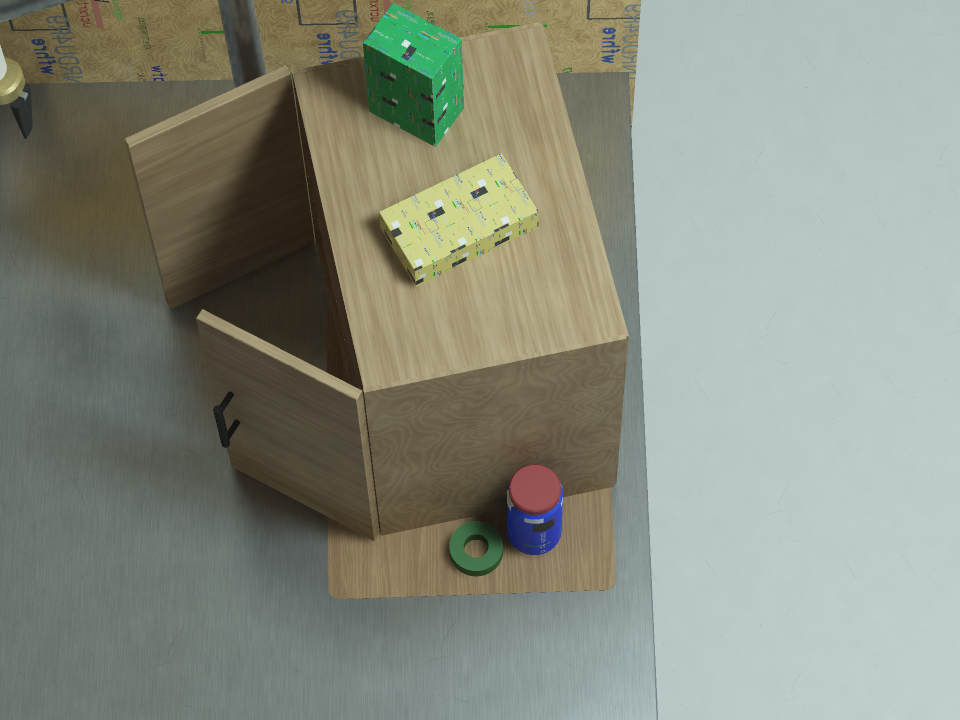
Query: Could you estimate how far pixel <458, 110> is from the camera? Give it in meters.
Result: 3.24 metres
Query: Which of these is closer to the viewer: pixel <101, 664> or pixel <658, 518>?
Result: pixel <101, 664>
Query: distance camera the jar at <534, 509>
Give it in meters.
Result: 3.34 metres
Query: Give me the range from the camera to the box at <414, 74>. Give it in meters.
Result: 3.10 metres
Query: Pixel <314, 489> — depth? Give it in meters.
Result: 3.43 metres
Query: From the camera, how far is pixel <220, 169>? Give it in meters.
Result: 3.38 metres
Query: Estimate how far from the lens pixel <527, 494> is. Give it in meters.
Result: 3.35 metres
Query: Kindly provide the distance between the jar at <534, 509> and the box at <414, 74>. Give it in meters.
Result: 0.58 metres
